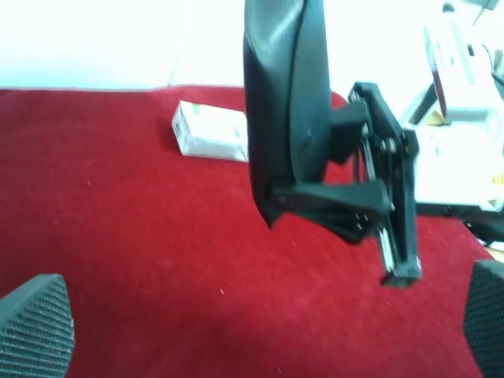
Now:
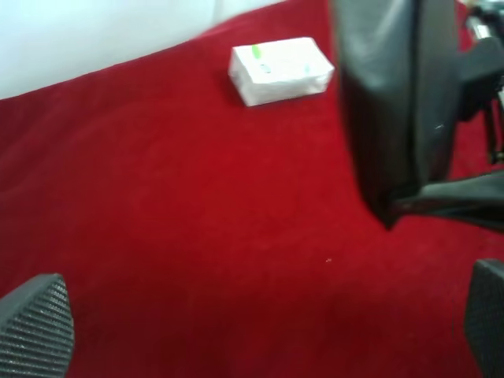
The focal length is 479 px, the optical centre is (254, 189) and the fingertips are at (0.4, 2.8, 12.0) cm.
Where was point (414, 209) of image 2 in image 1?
[288, 204]
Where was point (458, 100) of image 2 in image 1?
[329, 137]
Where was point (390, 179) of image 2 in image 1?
[274, 172]
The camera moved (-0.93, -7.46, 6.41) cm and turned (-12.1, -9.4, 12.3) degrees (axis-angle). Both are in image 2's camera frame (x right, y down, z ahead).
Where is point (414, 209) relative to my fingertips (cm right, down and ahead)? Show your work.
In image 1: (288, 204)
Lens distortion: small
Without the rotation = (288, 204) rotated by (12.1, 9.4, -12.3) degrees = (361, 85)
Disparity in y = 85 − 209 = -124 px
Pixels from centre = 85 − 189 = -104 px
Depth = (focal length × move down − pixels from centre × move ahead) ÷ disparity = (479 × (-7.46) − (-104) × 6.41) ÷ (-124) = (-3573.34 − (-666.64)) ÷ (-124) = -2906.7 ÷ (-124) = 23.4 cm
Right of the camera = (x − centre x) × depth ÷ focal length = (414 − 254) × 23.4 ÷ 479 = 7.8 cm
Down from the camera = (y − centre y) × depth ÷ focal length = (209 − 189) × 23.4 ÷ 479 = 1.0 cm
From the fingertips = (right, down, depth) − fingertips = (7.8, 1.0, 23.4) − (0.4, 2.8, 12.0) = (7.4, -1.8, 11.4) cm
Between the fingers? no
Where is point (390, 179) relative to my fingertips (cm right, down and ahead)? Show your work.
In image 1: (274, 172)
Lens distortion: small
Without the rotation = (274, 172) rotated by (12.1, 9.4, -12.3) degrees = (340, 55)
Disparity in y = 55 − 179 = -124 px
Pixels from centre = 55 − 189 = -134 px
Depth = (focal length × move down − pixels from centre × move ahead) ÷ disparity = (479 × (-7.46) − (-134) × 6.41) ÷ (-124) = (-3573.34 − (-858.94)) ÷ (-124) = -2714.4 ÷ (-124) = 21.9 cm
Right of the camera = (x − centre x) × depth ÷ focal length = (390 − 254) × 21.9 ÷ 479 = 6.2 cm
Down from the camera = (y − centre y) × depth ÷ focal length = (179 − 189) × 21.9 ÷ 479 = -0.5 cm
From the fingertips = (right, down, depth) − fingertips = (6.2, -0.5, 21.9) − (0.4, 2.8, 12.0) = (5.8, -3.3, 9.9) cm
Between the fingers? no
